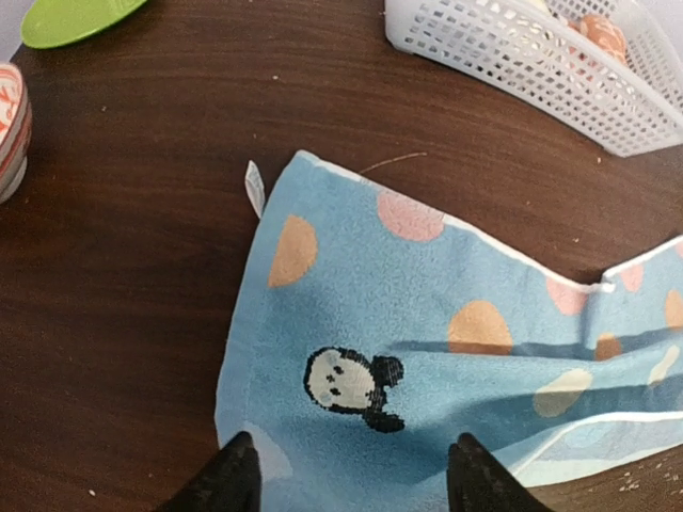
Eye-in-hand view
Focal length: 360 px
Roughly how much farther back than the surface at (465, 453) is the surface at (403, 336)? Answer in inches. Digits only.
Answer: 4.9
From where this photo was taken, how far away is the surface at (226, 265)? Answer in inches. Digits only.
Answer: 7.6
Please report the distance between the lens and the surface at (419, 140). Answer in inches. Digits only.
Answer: 9.6
